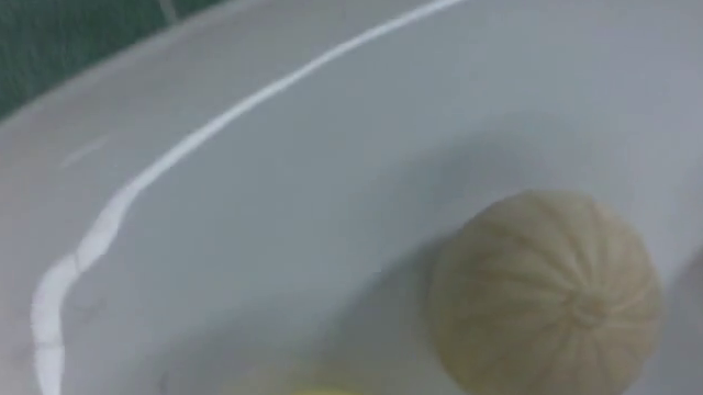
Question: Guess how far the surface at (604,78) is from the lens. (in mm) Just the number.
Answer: 241

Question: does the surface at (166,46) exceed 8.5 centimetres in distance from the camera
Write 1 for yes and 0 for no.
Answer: 1

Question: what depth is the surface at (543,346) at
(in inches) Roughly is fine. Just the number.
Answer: 8

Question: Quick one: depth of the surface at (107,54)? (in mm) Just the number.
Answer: 220

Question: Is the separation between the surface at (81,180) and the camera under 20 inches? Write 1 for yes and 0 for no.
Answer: 1

